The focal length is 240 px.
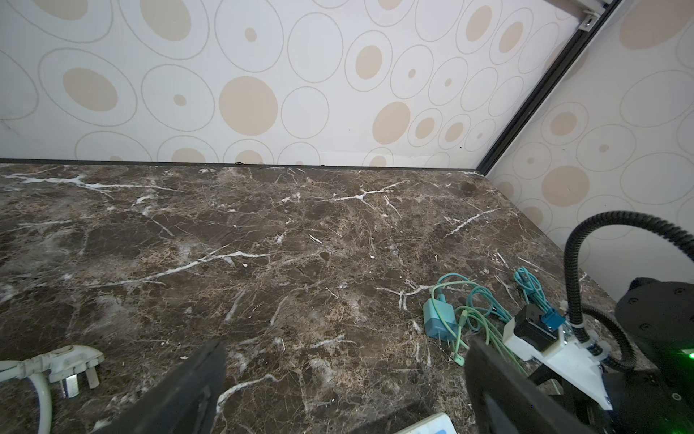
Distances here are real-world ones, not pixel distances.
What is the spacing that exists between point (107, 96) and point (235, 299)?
361mm

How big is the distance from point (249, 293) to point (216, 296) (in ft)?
0.128

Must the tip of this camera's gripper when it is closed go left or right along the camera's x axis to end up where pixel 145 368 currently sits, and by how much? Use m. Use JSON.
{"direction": "left", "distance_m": 0.201}

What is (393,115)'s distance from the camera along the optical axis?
59.5cm

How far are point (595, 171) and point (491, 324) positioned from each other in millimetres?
516

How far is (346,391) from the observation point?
0.279m

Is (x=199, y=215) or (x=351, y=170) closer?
(x=199, y=215)

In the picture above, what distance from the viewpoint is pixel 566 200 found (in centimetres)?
66.6

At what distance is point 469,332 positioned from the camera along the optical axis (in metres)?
0.379

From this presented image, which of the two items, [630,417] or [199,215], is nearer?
[630,417]

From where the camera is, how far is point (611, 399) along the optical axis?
0.228 m

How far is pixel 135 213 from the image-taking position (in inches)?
13.94

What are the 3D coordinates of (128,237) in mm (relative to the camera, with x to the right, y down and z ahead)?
(-291, 27, 328)

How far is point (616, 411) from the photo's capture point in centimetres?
22.4

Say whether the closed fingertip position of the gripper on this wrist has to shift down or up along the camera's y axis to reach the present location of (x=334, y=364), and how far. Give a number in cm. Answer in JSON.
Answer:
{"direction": "down", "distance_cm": 11.8}

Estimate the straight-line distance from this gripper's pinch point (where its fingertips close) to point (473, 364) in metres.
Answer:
0.048

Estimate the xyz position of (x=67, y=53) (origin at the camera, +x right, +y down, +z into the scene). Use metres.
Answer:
(-0.376, -0.207, 0.329)

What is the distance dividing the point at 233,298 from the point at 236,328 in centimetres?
3.7

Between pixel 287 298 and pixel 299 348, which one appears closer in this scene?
pixel 299 348

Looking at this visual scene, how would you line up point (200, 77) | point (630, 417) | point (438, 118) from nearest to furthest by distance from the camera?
point (630, 417)
point (200, 77)
point (438, 118)

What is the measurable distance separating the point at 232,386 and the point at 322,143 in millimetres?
464

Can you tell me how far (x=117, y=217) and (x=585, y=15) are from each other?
1.016 m

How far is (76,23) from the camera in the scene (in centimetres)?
31.6

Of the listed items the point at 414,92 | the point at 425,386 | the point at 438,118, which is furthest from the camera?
the point at 438,118

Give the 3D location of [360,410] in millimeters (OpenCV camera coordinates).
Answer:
(19, 202, 271)

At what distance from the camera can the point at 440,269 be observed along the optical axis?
1.482 feet

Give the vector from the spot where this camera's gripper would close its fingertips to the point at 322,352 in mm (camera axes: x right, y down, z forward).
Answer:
(-27, 106, 204)
